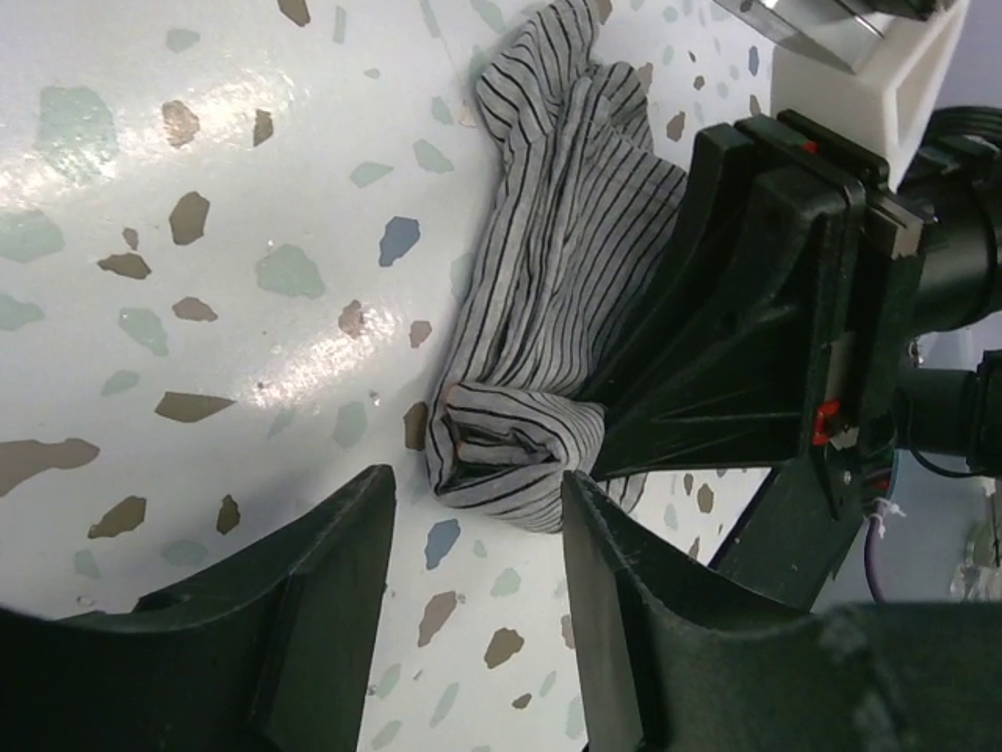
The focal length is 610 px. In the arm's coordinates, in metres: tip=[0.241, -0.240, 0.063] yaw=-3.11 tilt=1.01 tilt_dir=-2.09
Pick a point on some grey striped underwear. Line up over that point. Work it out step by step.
Grey striped underwear: pixel (586, 204)
Going straight down, the gripper lands at: (369, 453)
Gap right in the picture ≈ 0.082 m
Gap up in the picture ≈ 0.087 m
Picture right, in the arm's axes = (cos(yaw), sin(yaw)) = (cos(-3.11), sin(-3.11)) = (-1.000, -0.032)
Picture up, in the arm's axes = (-sin(yaw), cos(yaw)) = (0.032, -1.000)
Move = gap right × picture right + gap up × picture up = 0.082 × (-1.000, -0.032) + 0.087 × (0.032, -1.000) = (-0.079, -0.090) m
New position = tip + move = (0.241, -0.240) + (-0.079, -0.090) = (0.162, -0.330) m
Distance to move = √((-0.079)² + (-0.090)²) = 0.120 m
Already lined up (within 0.02 m)? 0.120 ≥ 0.02, so no
